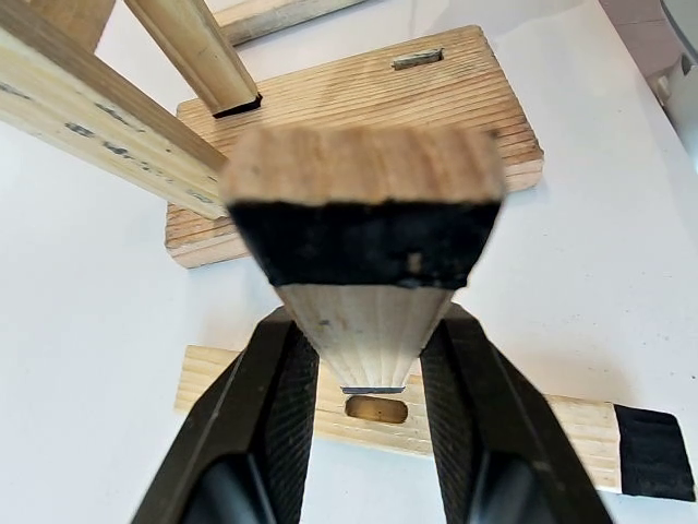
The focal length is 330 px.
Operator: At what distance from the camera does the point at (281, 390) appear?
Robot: 6.3 cm
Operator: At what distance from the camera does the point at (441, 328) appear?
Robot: 7.4 cm
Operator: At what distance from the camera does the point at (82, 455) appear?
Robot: 19.4 cm
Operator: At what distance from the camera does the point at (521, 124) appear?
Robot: 19.9 cm
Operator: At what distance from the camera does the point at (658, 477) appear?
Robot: 11.7 cm
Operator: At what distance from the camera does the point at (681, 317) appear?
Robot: 16.7 cm
